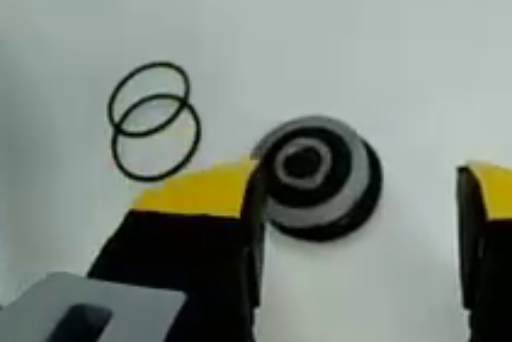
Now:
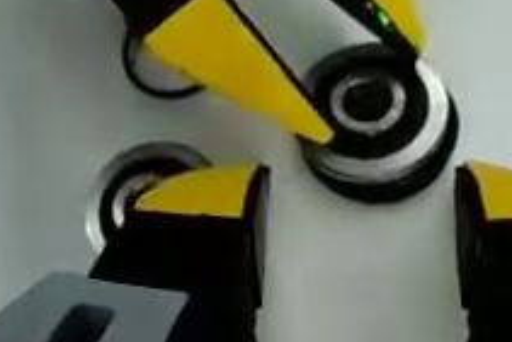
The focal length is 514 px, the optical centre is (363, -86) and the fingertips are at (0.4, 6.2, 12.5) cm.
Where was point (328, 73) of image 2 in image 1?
[275, 140]
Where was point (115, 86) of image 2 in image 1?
[108, 177]
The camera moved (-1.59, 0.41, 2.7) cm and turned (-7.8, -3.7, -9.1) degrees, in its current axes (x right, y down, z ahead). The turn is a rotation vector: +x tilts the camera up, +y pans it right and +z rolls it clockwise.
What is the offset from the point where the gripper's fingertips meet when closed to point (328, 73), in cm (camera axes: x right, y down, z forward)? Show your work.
Match in image 1: (275, 140)
Lens distortion: too large to triangulate
Depth ≈ 13.4 cm
Right of the camera ≈ -0.9 cm
Down from the camera ≈ 4.3 cm
Offset = (right, down, depth) − fingertips = (-0.9, 4.3, 13.4) − (0.4, 6.2, 12.5) = (-1.3, -1.9, 0.9) cm
Would closing now pinch that exact spot? no
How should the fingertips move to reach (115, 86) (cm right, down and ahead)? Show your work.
Match in image 1: (108, 177)
Lens distortion: too large to triangulate
Depth ≈ 15.8 cm
Right of the camera ≈ -8.7 cm
Down from the camera ≈ 6.0 cm
Offset = (right, down, depth) − fingertips = (-8.7, 6.0, 15.8) − (0.4, 6.2, 12.5) = (-9.1, -0.2, 3.3) cm
Would closing now pinch that exact spot? no
